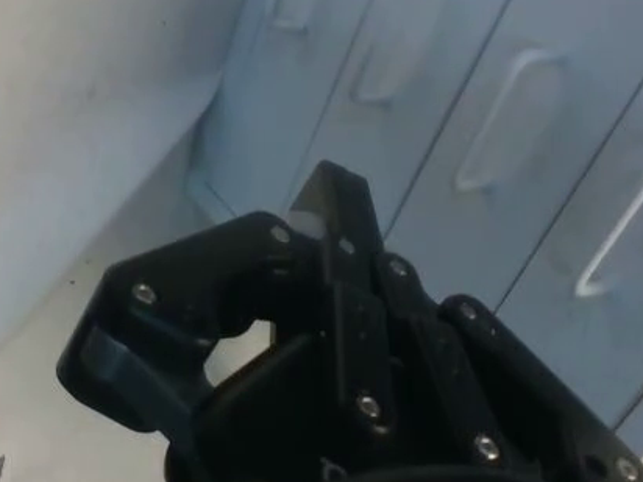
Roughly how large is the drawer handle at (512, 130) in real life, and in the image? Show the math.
Physical span ≈ 6.3 cm
Opposite edges: (483, 189), (551, 54)
Span in pixels = sqrt((551 - 483)^2 + (189 - 54)^2) = 151 px
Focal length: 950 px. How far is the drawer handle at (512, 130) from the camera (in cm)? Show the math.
Distance from the camera = focal length * physical span / span in pixels = 950 * 6.3 / 151 = 39.6 cm
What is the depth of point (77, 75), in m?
0.538
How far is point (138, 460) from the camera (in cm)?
84.7
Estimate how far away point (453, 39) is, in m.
0.436
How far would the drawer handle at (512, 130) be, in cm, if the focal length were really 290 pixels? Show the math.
Distance from the camera = focal length * physical span / span in pixels = 290 * 6.3 / 151 = 12.1 cm
